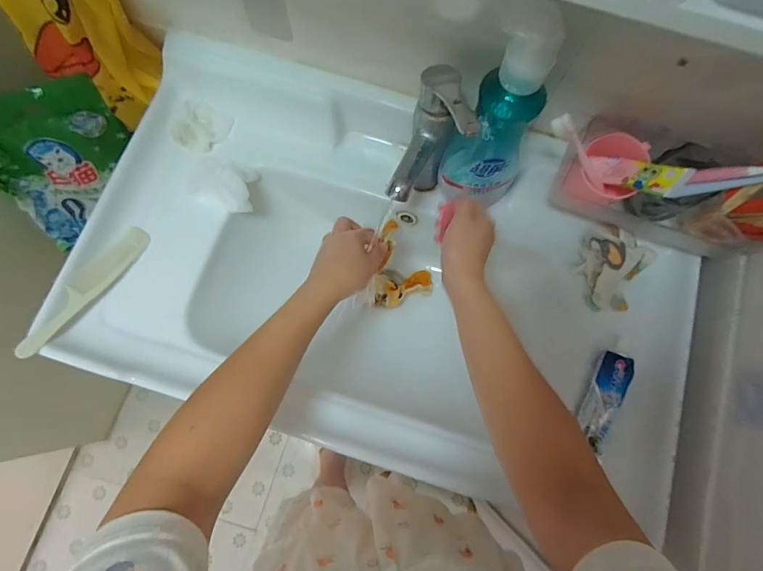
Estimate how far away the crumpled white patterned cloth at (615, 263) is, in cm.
55.4
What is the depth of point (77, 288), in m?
0.527
